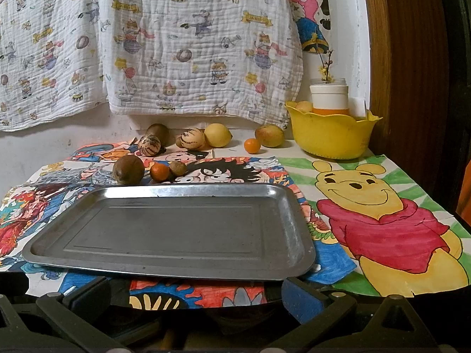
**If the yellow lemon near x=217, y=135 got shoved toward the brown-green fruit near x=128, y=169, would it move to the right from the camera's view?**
no

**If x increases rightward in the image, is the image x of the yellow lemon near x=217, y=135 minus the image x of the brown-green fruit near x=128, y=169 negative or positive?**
positive

